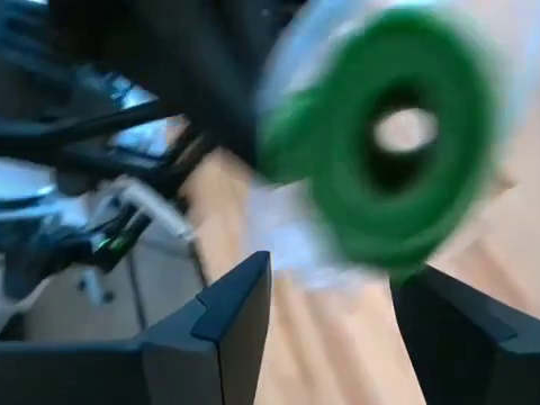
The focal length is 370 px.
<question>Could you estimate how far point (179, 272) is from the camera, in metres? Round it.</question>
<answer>1.93 m.</answer>
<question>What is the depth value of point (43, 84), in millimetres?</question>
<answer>1643 mm.</answer>
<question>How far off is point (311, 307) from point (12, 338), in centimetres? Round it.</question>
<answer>387 cm.</answer>
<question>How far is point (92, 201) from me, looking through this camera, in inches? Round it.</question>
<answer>109 in.</answer>
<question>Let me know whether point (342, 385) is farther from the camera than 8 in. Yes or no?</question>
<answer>Yes.</answer>
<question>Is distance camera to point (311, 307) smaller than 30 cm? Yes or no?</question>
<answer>No.</answer>
